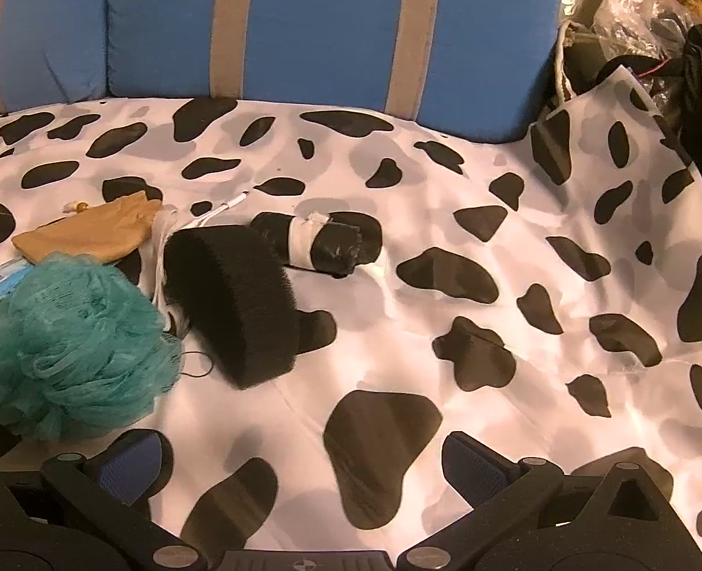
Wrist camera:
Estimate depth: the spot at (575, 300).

36.1 centimeters

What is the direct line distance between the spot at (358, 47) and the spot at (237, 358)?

39.8 centimeters

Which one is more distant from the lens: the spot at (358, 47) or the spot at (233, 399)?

the spot at (358, 47)

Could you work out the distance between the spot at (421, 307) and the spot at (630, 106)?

36.1 centimeters

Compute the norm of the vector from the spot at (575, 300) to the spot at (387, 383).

21.2 centimeters

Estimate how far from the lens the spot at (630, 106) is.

38.9 centimeters

